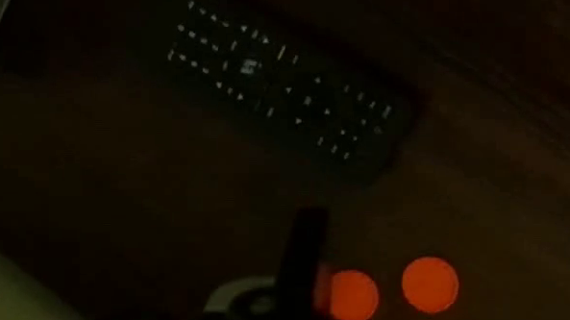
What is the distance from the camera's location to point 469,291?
1.252 ft

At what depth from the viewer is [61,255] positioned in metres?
0.478

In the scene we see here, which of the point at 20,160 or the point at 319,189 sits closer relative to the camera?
the point at 319,189

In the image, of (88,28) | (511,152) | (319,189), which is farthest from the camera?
(88,28)

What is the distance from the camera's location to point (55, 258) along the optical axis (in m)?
0.480

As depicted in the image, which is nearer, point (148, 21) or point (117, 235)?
point (148, 21)

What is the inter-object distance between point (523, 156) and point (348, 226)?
0.106 meters

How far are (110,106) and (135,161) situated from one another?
37 mm

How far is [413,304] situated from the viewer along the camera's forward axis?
0.394 m

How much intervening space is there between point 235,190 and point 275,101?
0.077 metres

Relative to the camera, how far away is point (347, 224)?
403 millimetres

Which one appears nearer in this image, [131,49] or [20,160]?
[131,49]

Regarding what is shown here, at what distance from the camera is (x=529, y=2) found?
38.1cm

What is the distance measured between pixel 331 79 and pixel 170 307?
18.8 centimetres

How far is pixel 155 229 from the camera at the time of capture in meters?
0.450

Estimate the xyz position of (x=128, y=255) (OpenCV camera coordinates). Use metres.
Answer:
(-0.096, 0.059, 0.460)

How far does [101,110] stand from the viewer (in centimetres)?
45.0

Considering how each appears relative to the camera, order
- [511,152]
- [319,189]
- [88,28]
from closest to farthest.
[511,152] → [319,189] → [88,28]

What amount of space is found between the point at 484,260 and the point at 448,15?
0.450 ft

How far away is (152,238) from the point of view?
0.452 meters

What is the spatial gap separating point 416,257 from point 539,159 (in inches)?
3.45

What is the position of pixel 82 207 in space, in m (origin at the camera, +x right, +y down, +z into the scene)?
(-0.125, 0.029, 0.467)

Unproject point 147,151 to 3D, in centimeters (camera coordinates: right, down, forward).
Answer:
(-8.1, -0.5, 44.3)
